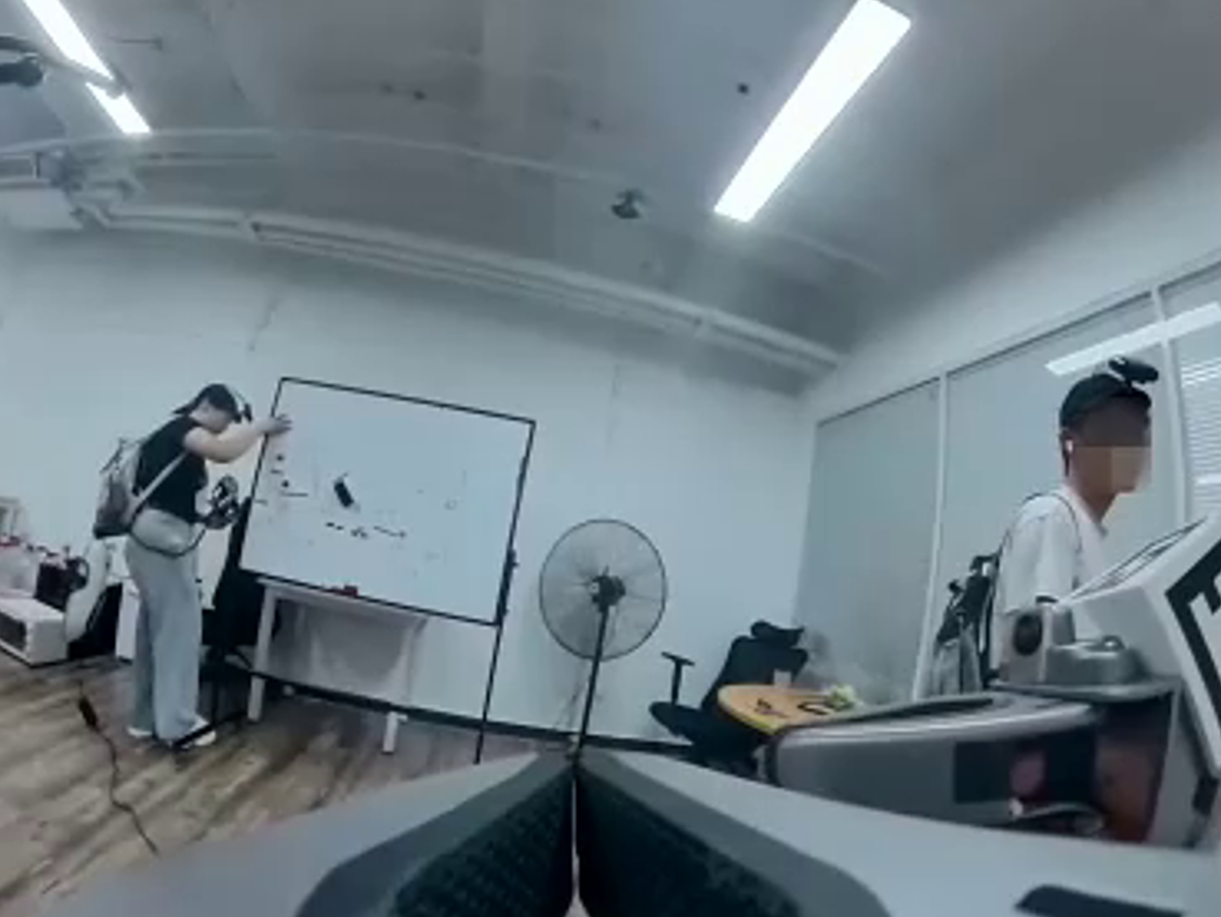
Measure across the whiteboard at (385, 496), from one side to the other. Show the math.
Real size: about 86.9 cm
Opposite edges: (365, 598), (405, 400)
Size in pixels = sqrt((405 - 365)^2 + (598 - 400)^2) = 202 px
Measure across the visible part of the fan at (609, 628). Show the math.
Real size: about 59.1 cm
Opposite edges: (559, 641), (659, 616)
Size in pixels = sqrt((659 - 559)^2 + (641 - 616)^2) = 103 px
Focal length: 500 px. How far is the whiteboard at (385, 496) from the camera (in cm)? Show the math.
Depth = focal length * real size / size in pixels = 500 * 86.9 / 202 = 215.1 cm
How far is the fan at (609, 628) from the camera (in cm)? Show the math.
Depth = focal length * real size / size in pixels = 500 * 59.1 / 103 = 286.9 cm
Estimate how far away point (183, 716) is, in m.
1.739
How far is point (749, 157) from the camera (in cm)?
171.8
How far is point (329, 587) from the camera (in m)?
1.979
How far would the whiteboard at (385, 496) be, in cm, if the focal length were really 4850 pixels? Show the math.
Depth = focal length * real size / size in pixels = 4850 * 86.9 / 202 = 2086.5 cm
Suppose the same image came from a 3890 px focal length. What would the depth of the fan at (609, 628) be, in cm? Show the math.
Depth = focal length * real size / size in pixels = 3890 * 59.1 / 103 = 2232.0 cm
